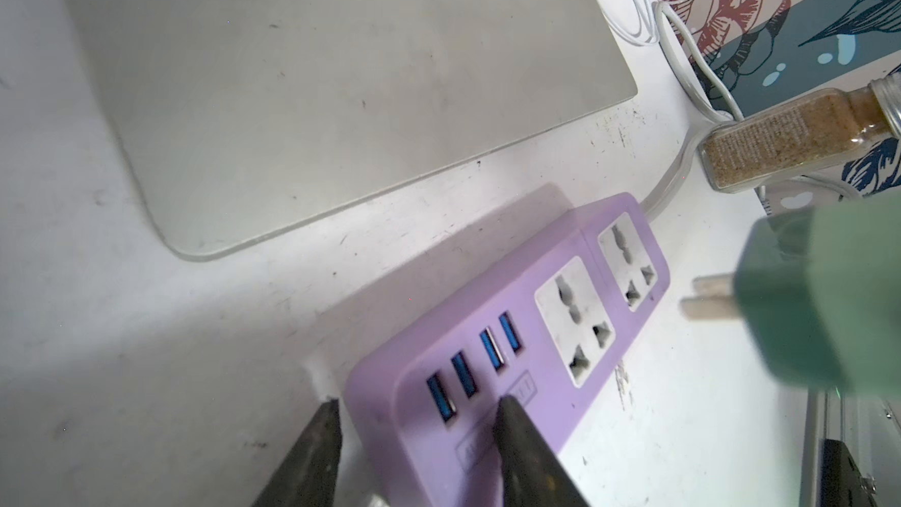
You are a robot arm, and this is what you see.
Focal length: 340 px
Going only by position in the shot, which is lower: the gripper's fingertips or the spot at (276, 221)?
In the shot, the gripper's fingertips appear lower than the spot at (276, 221).

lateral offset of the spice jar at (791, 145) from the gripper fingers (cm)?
Estimate: 29.8 cm to the right.

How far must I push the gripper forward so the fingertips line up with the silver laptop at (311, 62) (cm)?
6.4 cm forward.

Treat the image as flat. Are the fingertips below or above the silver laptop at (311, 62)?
The fingertips appear below the silver laptop at (311, 62) in the image.

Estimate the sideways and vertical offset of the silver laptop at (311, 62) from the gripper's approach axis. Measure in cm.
Shift 3.4 cm to the left and 8.0 cm up.

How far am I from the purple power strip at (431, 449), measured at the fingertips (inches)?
I estimate 0.5 in.

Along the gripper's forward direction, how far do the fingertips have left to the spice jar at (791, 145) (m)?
Close to 0.203 m.

